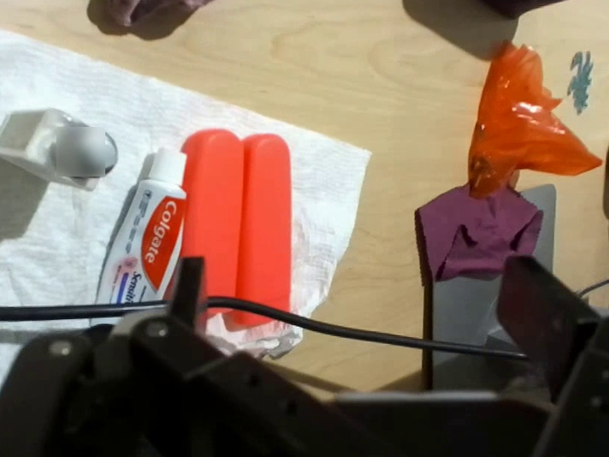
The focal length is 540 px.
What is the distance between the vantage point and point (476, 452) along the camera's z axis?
88 mm

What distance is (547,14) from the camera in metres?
0.59

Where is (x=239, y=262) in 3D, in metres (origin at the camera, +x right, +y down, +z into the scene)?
(-0.040, 0.021, 0.329)

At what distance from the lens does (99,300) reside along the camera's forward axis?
0.28 metres

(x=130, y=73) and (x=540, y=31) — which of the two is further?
(x=540, y=31)

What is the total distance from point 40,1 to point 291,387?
0.23 metres

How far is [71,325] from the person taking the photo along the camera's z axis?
0.27m

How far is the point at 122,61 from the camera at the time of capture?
0.892 feet

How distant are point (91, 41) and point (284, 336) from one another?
0.687 feet

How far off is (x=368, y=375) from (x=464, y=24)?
1.028ft

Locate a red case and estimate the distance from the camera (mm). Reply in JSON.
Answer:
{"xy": [214, 201], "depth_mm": 303}

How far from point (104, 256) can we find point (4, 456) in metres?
0.21

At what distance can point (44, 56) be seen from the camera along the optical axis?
0.24 metres

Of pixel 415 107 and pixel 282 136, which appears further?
pixel 415 107

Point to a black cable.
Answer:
[340, 333]

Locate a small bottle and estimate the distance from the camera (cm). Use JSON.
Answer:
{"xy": [36, 142], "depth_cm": 19.9}

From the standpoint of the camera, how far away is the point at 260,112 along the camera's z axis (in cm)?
34.0

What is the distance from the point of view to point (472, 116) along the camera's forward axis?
51.7cm

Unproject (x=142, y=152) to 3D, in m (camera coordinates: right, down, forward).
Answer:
(-0.087, -0.041, 0.286)

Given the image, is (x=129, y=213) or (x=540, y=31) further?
(x=540, y=31)
